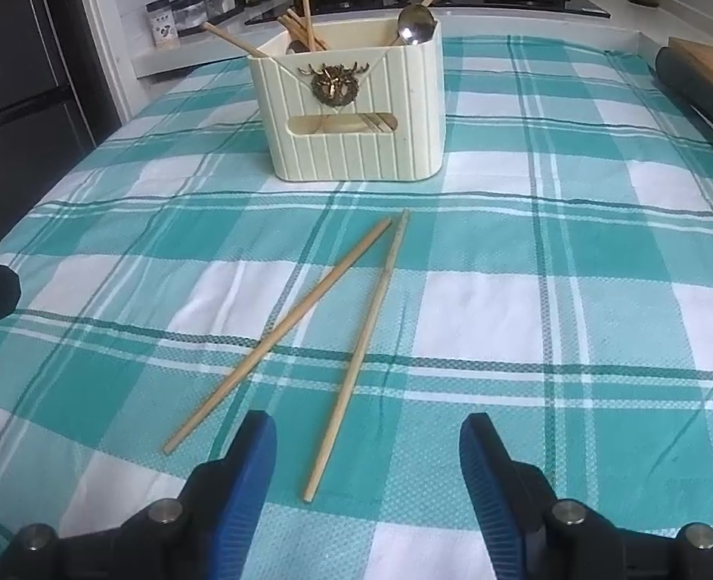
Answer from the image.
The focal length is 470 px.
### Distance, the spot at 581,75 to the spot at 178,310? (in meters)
It's about 0.624 m.

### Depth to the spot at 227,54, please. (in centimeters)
Depth: 81.5 cm.

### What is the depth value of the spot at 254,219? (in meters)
The depth is 0.390 m.

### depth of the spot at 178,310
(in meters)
It's roughly 0.319 m from the lens.

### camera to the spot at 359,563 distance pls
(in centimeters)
The depth is 17.9 cm.

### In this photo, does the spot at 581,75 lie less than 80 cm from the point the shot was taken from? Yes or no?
Yes.

